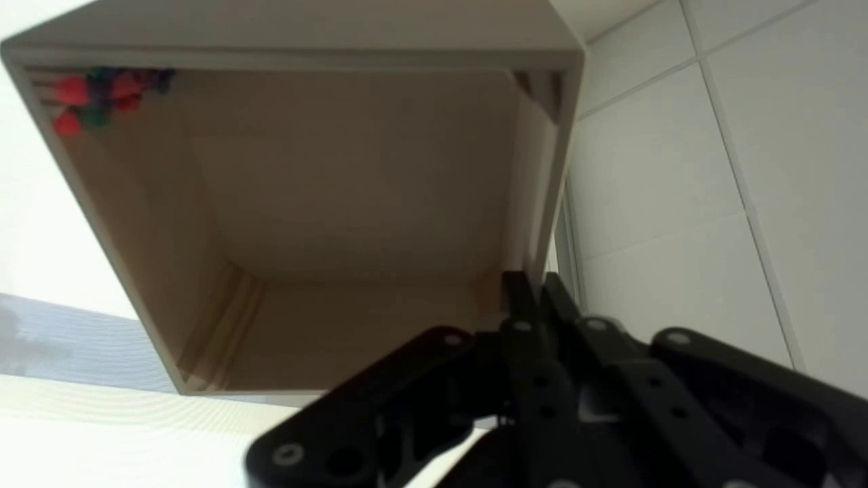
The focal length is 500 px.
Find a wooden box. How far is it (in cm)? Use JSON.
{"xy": [317, 195], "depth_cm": 21.2}
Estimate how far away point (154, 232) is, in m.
0.17
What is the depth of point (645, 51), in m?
1.72
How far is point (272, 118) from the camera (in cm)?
19.1
